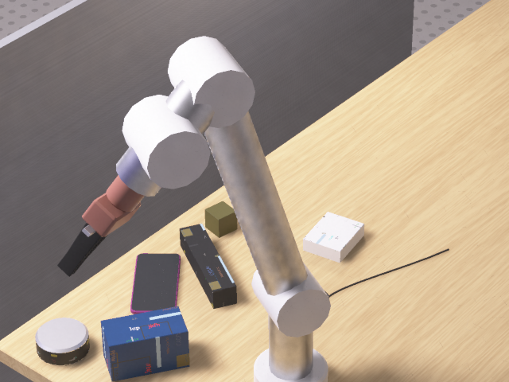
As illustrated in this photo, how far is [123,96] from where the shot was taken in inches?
130.20

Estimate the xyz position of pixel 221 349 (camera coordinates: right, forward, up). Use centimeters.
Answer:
(-5.3, 274.3, -25.4)

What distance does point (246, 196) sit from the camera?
2392 mm

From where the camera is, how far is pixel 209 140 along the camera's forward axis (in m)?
2.34

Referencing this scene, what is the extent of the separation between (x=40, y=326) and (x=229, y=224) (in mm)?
414

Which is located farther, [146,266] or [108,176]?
[108,176]

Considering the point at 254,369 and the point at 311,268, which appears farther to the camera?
the point at 311,268

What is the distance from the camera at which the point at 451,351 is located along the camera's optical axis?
2.73 m

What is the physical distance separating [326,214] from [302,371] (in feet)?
1.43

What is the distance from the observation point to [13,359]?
8.976ft

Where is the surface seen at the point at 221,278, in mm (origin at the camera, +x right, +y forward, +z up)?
(-55, 2830, -144)

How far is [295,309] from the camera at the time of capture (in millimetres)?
2526

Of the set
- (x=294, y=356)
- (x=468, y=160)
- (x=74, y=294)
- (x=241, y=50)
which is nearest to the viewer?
(x=294, y=356)

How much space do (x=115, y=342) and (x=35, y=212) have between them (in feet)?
2.11

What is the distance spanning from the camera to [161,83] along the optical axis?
3.39m

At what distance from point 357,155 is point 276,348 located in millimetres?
673

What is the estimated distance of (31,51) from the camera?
3050 mm
